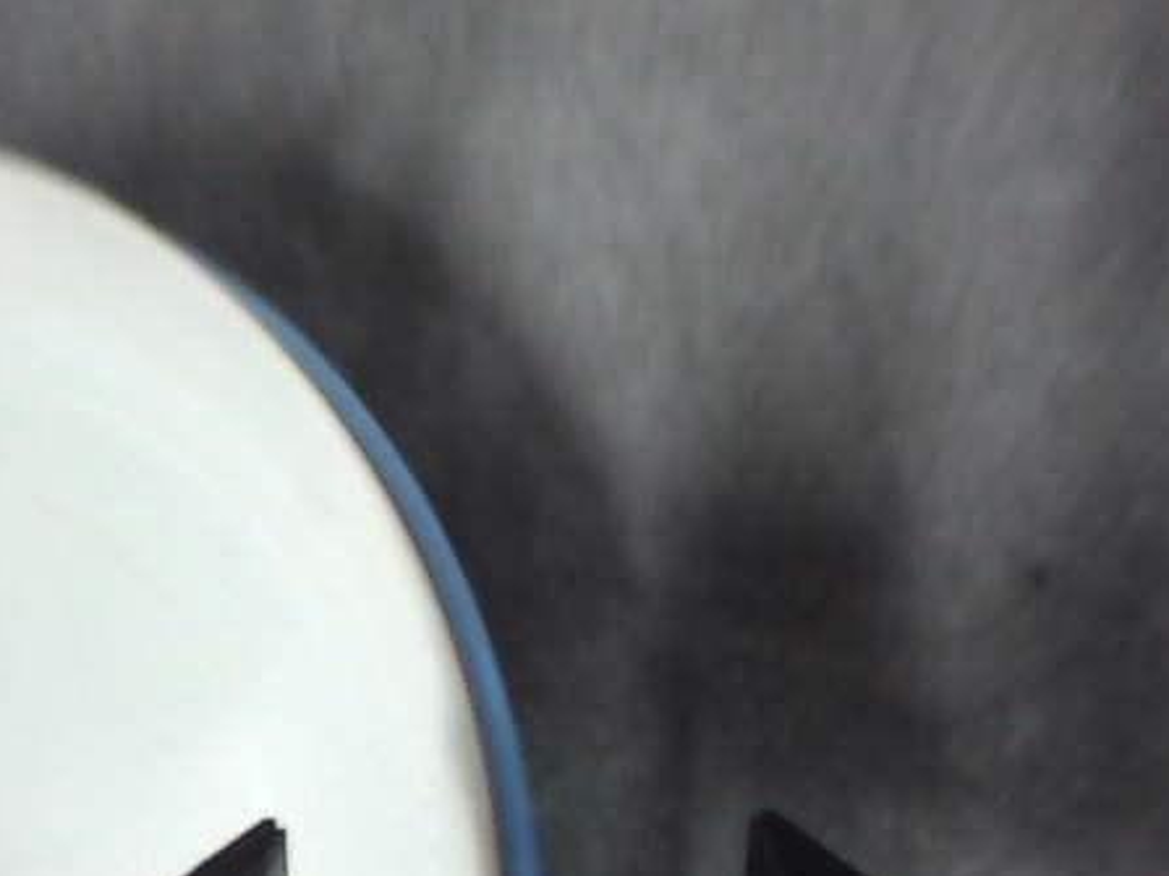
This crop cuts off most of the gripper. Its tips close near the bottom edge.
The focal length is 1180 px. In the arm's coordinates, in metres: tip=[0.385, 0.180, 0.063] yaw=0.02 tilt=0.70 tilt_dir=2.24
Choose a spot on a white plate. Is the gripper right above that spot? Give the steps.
White plate: pixel (48, 589)
Going straight down, the gripper lands at: (632, 843)
Offset right in the picture ≈ -0.088 m
Offset up in the picture ≈ 0.036 m
Picture right, in the arm's axes = (cos(yaw), sin(yaw)) = (cos(0.02), sin(0.02)) = (1.000, 0.020)
Picture up, in the arm's axes = (-sin(yaw), cos(yaw)) = (-0.020, 1.000)
Move = offset right × picture right + offset up × picture up = -0.088 × (1.000, 0.020) + 0.036 × (-0.020, 1.000) = (-0.089, 0.034) m
New position = tip + move = (0.385, 0.180) + (-0.089, 0.034) = (0.296, 0.214) m
Length of the move = √((-0.089)² + 0.034²) = 0.095 m
Lined up (within 0.02 m)? 0.095 ≥ 0.02, so no
